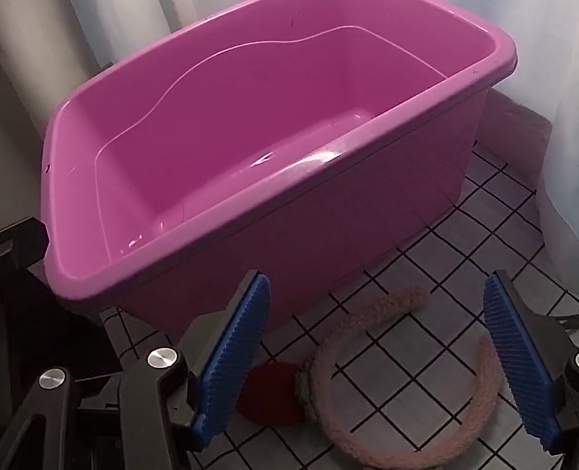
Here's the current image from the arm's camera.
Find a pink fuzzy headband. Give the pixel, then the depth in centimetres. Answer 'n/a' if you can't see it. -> column 408, row 393, 30 centimetres
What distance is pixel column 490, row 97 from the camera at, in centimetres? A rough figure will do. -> Roughly 37 centimetres from the viewpoint.
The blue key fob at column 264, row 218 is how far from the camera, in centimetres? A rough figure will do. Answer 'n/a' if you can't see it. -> n/a
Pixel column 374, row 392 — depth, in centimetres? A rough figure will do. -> It's 31 centimetres away.
